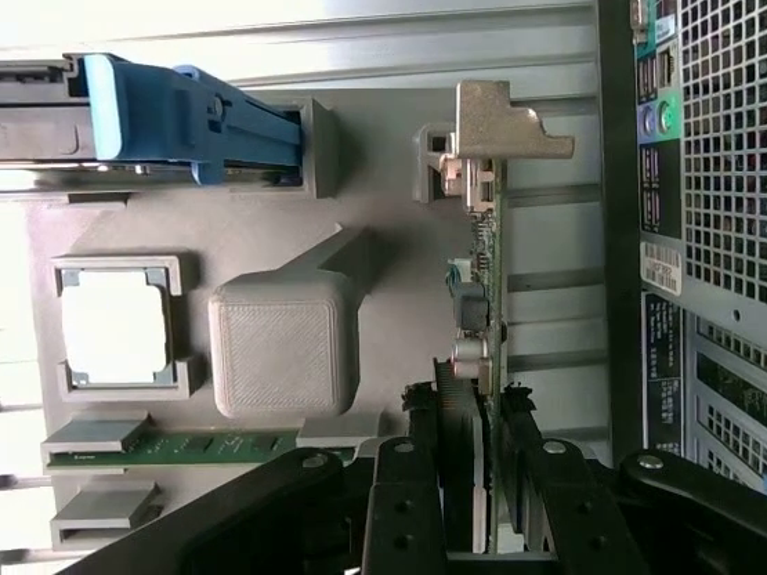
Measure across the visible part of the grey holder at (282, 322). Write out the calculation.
Physical size ≈ 2.9 cm
Opposite edges: (211, 331), (357, 322)
Apparent size = √((357 - 211)² + (331 - 322)²) = 146 px
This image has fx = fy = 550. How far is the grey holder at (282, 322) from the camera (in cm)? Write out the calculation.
Depth = focal length × physical size / apparent size = 550 × 2.9 / 146 = 10.9 cm
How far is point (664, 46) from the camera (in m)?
0.200
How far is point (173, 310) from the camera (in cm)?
24.1
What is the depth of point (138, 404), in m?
0.252
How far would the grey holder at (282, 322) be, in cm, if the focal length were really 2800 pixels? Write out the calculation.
Depth = focal length × physical size / apparent size = 2800 × 2.9 / 146 = 55.6 cm
